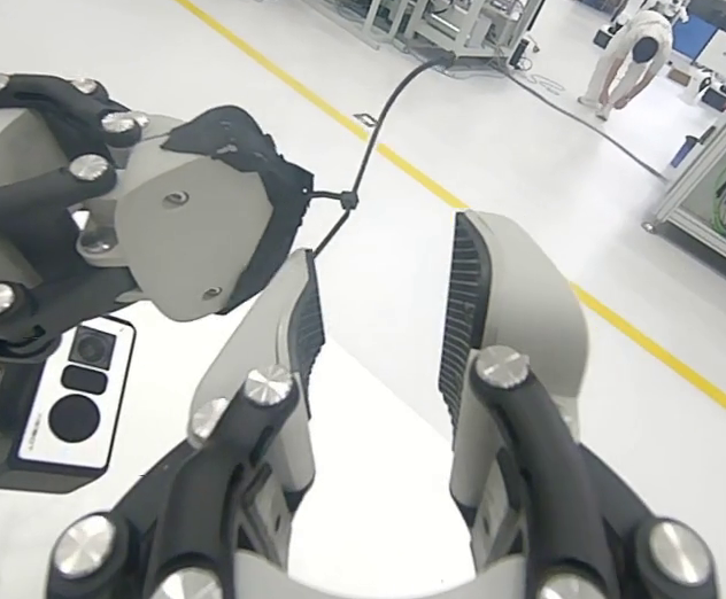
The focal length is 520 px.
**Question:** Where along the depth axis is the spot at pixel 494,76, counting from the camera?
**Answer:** Approx. 3.9 meters.

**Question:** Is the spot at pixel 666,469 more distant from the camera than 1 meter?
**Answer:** Yes.

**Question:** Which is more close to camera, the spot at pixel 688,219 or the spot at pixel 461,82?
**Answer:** The spot at pixel 688,219.

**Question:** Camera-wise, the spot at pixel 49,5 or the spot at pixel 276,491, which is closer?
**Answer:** The spot at pixel 276,491.

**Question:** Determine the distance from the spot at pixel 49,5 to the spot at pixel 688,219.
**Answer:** Approx. 3.3 meters.

